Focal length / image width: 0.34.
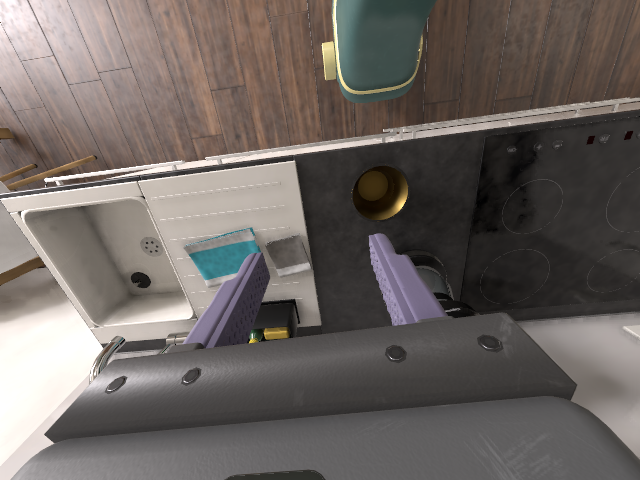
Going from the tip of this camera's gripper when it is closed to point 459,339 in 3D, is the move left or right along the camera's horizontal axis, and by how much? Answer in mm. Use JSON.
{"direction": "right", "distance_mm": 34}

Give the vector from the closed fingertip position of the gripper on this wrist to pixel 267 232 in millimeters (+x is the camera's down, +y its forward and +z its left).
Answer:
(-31, 494, 141)

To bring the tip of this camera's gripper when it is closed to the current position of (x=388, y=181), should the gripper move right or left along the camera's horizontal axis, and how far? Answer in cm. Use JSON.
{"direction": "right", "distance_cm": 17.0}

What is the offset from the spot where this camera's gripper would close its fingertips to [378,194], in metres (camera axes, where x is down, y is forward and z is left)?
(-0.126, 0.449, -0.150)

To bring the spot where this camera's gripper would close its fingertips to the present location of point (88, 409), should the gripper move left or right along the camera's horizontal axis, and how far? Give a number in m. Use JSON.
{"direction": "left", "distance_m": 0.053}

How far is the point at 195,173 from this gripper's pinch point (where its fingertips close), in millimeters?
564

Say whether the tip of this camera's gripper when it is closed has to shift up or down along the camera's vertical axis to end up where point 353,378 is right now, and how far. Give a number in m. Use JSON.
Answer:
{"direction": "down", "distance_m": 0.019}

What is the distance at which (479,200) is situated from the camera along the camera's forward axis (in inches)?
23.72

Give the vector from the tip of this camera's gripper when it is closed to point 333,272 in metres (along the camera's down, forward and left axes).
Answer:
(0.085, 0.552, -0.042)

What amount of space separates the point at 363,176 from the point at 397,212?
0.412 feet

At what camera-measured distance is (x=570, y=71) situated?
1.237 metres

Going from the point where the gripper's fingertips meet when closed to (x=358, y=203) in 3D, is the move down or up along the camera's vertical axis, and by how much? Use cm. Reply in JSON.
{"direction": "up", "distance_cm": 9.8}

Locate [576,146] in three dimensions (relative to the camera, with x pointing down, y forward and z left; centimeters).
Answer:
(-21.5, 54.6, -59.0)

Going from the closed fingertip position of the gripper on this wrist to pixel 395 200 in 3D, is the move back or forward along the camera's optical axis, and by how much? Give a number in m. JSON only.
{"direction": "forward", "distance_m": 0.406}

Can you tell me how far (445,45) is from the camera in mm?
1200

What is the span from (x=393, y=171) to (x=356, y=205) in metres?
0.108

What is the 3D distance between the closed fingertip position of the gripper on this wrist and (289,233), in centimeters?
50.2

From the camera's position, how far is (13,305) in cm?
128.3

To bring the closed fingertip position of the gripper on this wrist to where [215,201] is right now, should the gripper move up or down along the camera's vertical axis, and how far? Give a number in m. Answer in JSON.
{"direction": "up", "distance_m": 0.110}

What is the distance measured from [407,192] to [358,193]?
0.395 feet
